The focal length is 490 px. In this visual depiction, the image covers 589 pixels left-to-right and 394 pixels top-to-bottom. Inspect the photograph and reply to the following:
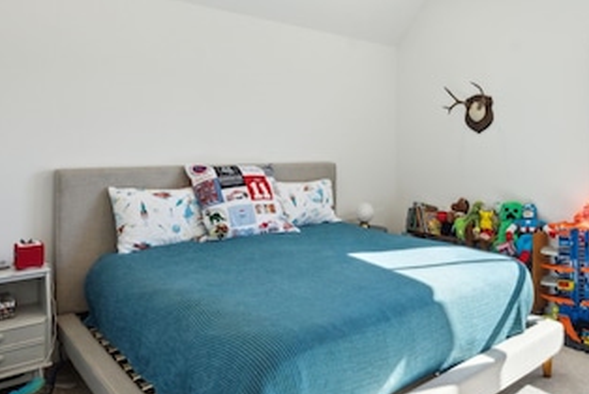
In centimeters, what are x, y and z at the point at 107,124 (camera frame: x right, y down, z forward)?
(-114, -48, 337)

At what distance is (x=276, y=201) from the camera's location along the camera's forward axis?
3634 millimetres

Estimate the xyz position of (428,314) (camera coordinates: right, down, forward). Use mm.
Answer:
(561, 474, 2008)

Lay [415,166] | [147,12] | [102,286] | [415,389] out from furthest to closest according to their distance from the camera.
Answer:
1. [415,166]
2. [147,12]
3. [102,286]
4. [415,389]

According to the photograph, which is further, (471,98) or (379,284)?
(471,98)

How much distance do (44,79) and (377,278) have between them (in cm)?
228

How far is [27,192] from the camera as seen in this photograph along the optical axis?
3154mm

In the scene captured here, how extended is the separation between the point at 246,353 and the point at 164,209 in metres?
1.77

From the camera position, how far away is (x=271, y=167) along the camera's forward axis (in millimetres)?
3928

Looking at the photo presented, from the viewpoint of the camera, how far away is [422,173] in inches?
175

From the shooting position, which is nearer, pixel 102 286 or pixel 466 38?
pixel 102 286

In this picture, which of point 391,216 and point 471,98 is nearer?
point 471,98

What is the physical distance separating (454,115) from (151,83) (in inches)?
94.4

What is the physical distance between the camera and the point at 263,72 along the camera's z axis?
3.96 m

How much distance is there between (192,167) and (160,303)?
1465 millimetres

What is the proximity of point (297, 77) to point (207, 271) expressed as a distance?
2138 millimetres

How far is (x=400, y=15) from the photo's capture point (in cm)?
428

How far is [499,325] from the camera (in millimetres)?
2335

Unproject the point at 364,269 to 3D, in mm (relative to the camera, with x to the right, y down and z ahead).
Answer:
(364, 346, 2443)

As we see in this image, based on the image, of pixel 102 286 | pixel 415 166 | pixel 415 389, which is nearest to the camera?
pixel 415 389

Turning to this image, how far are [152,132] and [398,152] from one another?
2.29 meters

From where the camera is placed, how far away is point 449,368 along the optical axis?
2.16 metres

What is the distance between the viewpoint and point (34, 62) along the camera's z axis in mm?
3117
